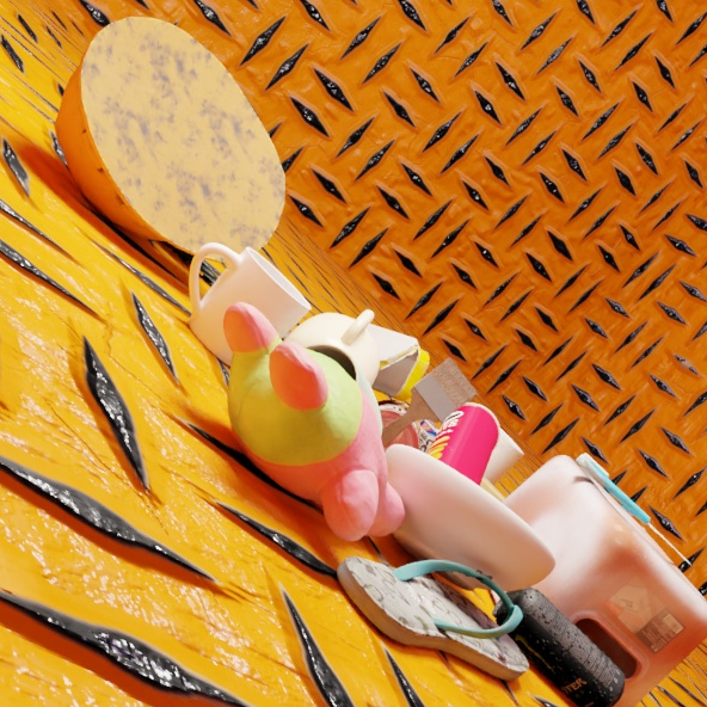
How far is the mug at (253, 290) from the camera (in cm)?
100.1
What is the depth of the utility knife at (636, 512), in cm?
116.3
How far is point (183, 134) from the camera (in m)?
1.04
